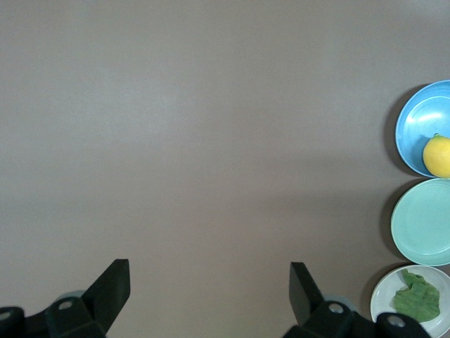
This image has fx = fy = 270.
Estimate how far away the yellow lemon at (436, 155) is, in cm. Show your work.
Actual span ≈ 8.6 cm
Edges: (436, 134), (436, 176)
Span in pixels = 176 - 134 = 42 px
Distance from the camera = focal length × actual span / span in pixels = 270 × 8.6 / 42 = 55.3 cm
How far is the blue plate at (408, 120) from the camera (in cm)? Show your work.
Actual span ≈ 17.7 cm
Edges: (422, 88), (422, 174)
Span in pixels = 174 - 88 = 86 px
Distance from the camera = focal length × actual span / span in pixels = 270 × 17.7 / 86 = 55.6 cm
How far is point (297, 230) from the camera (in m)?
0.614
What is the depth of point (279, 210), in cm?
60.8
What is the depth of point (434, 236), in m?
0.600
